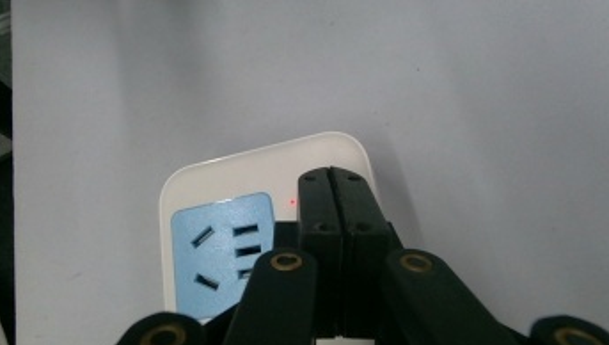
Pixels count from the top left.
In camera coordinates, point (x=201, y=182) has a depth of 12.5 cm.
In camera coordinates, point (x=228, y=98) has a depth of 16.6 cm.
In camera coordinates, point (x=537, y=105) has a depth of 13.8 cm.
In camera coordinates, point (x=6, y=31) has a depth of 113.7 cm.
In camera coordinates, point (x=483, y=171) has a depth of 13.6 cm.
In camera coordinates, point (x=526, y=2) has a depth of 14.9 cm.
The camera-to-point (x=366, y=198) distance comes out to 8.5 cm.
